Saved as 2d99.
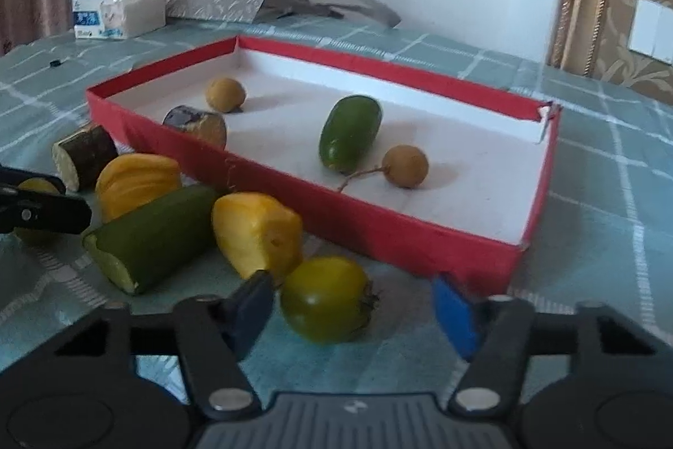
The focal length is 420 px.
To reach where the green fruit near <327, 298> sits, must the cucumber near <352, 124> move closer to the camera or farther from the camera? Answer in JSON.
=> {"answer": "closer"}
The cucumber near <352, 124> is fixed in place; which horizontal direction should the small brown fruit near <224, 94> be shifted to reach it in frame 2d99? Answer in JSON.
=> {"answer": "right"}
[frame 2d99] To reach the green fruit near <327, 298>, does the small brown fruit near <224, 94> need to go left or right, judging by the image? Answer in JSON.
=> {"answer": "right"}
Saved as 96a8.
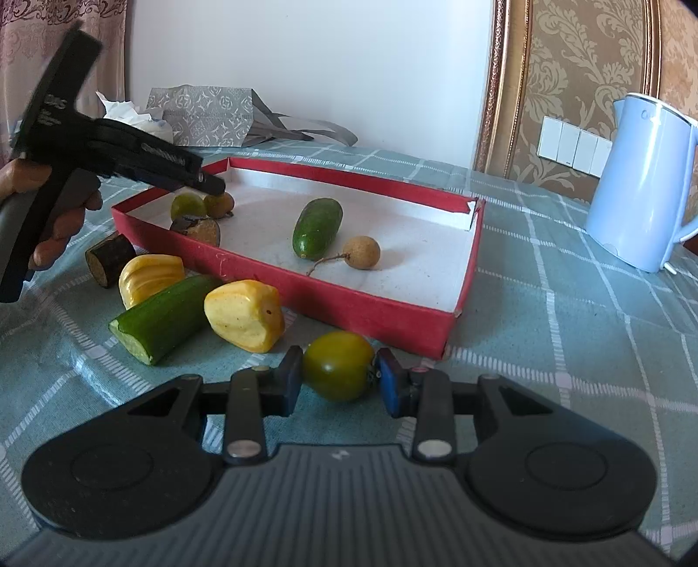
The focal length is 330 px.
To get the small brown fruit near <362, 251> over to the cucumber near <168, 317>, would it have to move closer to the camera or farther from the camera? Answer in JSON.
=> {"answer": "closer"}
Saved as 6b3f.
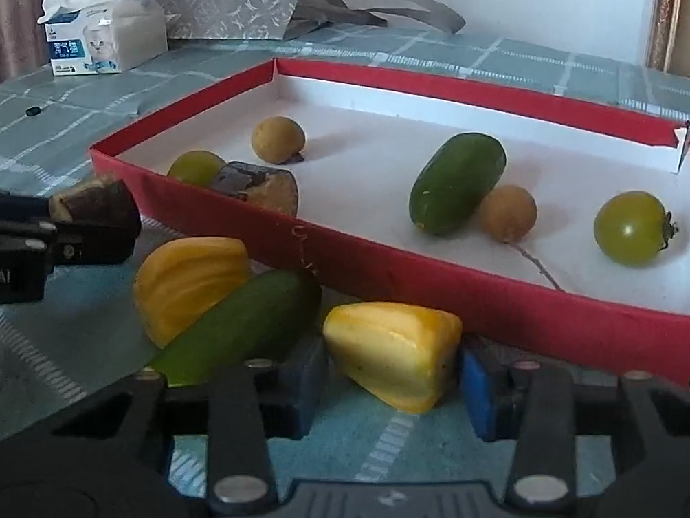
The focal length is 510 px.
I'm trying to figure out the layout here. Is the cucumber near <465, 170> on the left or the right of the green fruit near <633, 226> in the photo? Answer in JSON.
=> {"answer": "left"}
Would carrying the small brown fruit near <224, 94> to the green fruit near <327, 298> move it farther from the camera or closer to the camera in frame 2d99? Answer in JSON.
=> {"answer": "closer"}
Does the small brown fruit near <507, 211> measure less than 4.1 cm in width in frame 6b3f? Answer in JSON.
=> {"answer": true}
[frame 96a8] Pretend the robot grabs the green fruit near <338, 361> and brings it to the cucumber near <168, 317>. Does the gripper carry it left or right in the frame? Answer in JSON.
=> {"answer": "left"}
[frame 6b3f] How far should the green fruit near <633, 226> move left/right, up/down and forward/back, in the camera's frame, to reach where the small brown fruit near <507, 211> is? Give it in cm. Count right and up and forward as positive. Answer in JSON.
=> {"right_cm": -5.3, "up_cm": 0.7, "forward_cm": 2.3}
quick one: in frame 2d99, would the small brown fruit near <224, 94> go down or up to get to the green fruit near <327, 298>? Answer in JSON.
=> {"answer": "down"}
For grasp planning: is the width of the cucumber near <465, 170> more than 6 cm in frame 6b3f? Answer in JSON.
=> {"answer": false}
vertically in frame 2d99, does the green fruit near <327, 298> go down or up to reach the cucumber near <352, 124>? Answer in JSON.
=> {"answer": "up"}
